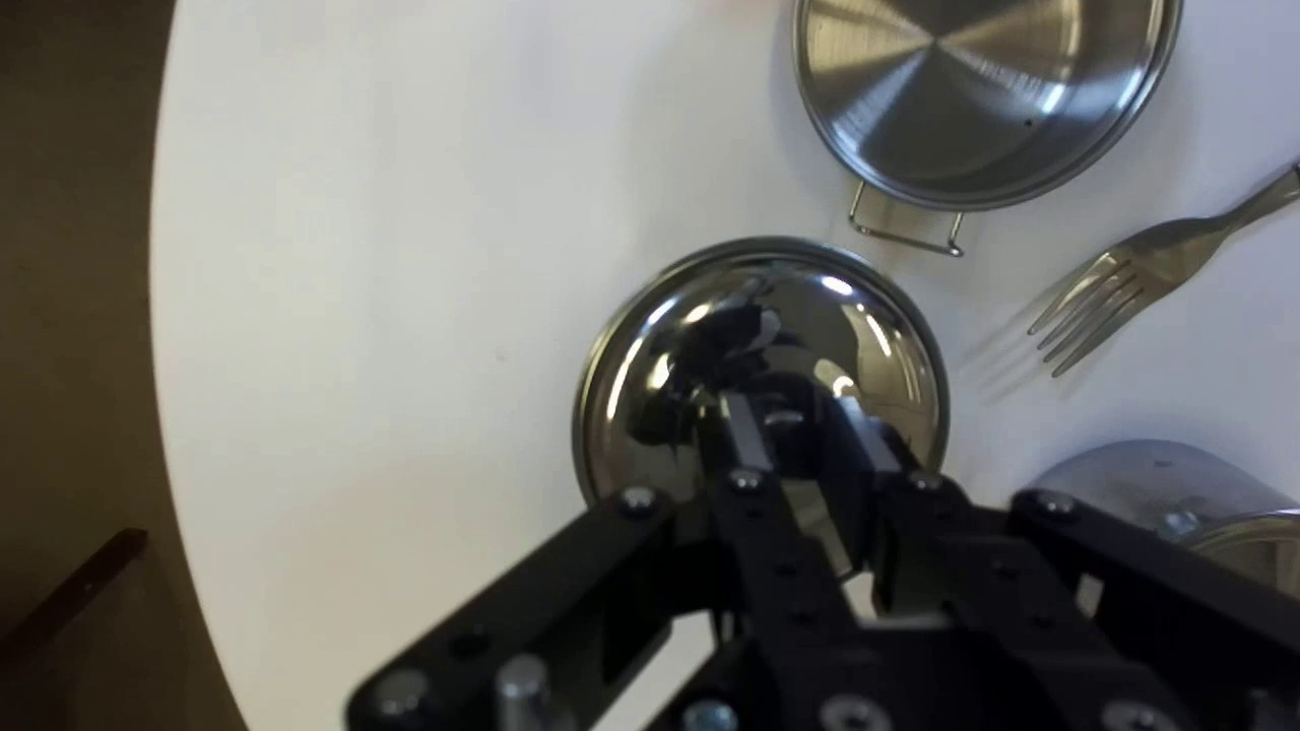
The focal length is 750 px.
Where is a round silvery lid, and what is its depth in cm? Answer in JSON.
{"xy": [792, 288], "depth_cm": 18.6}
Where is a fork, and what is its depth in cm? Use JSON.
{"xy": [1159, 259], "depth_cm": 24.3}
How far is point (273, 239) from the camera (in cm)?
26.4
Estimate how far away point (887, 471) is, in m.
0.14
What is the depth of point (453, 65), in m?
0.25
